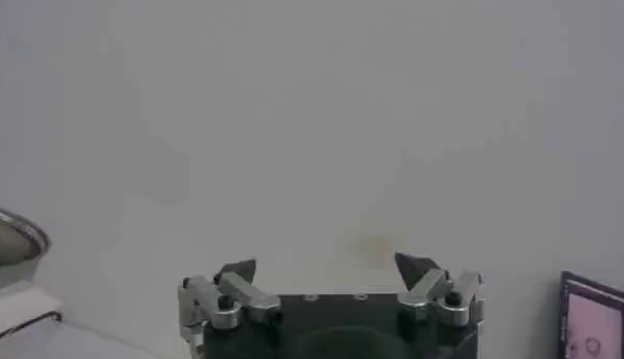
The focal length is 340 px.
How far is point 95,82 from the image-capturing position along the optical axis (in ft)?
2.160

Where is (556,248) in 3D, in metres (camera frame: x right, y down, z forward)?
(0.477, 0.135, 0.658)

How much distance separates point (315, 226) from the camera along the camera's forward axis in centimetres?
65.2

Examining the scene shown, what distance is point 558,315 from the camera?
0.661 m

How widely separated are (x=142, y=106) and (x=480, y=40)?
65.0 cm

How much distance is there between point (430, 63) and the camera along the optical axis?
0.636 meters

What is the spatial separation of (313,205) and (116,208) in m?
0.374

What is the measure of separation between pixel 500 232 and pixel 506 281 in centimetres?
9.7

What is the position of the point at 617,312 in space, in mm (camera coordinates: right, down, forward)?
(569, 247, 628)

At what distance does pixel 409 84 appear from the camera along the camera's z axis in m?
0.640

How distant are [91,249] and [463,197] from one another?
71.2 centimetres

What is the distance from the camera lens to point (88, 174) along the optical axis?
64.5cm

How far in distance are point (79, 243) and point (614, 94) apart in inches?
40.72

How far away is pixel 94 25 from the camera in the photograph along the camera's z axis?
0.661 metres

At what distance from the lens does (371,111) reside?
0.645 metres

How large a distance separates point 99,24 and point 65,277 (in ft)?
1.603

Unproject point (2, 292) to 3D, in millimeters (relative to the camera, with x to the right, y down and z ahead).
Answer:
(-267, 98, 291)

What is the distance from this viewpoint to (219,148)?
0.651 metres
